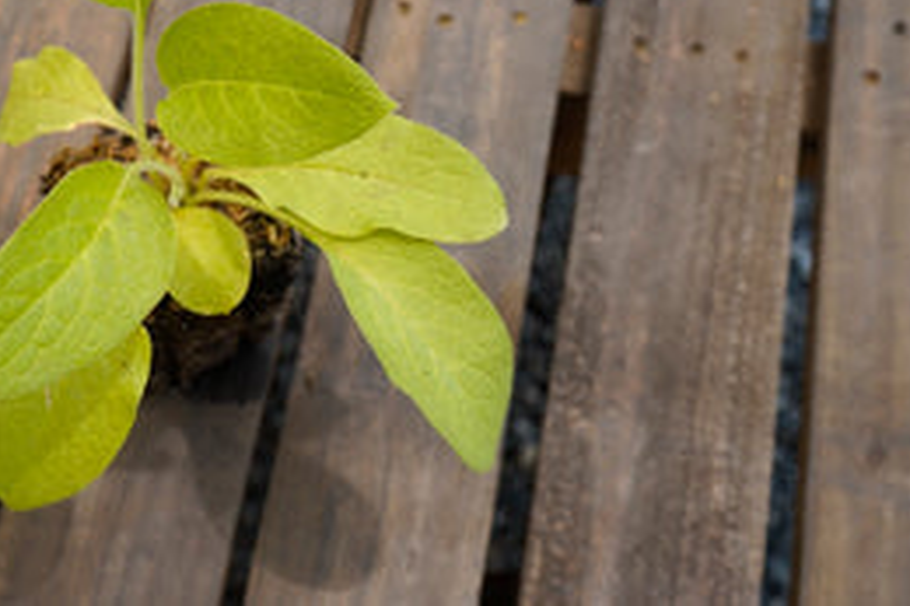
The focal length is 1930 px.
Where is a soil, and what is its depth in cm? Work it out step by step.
Pixel: (187, 327)
Edge pixels: (92, 141), (250, 341)
Size in pixels = √((250 - 92)² + (341 - 141)²) = 255 px
True size ≈ 5.8 cm
Distance = focal length × true size / size in pixels = 1930 × 5.8 / 255 = 43.9 cm
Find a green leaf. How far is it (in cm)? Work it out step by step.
Pixel: (386, 187)
Edge pixels: (218, 173), (502, 194)
Size in pixels = √((502 - 218)² + (194 - 173)²) = 285 px
True size ≈ 6.0 cm
Distance = focal length × true size / size in pixels = 1930 × 6.0 / 285 = 40.6 cm
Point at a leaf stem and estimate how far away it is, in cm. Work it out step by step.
Pixel: (138, 82)
Edge pixels: (134, 12), (141, 155)
Size in pixels = √((141 - 134)² + (155 - 12)²) = 143 px
True size ≈ 3.1 cm
Distance = focal length × true size / size in pixels = 1930 × 3.1 / 143 = 41.8 cm
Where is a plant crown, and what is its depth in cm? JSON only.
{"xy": [176, 187], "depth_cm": 41.1}
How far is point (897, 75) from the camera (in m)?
0.51
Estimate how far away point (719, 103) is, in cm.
50.6
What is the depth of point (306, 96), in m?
0.36
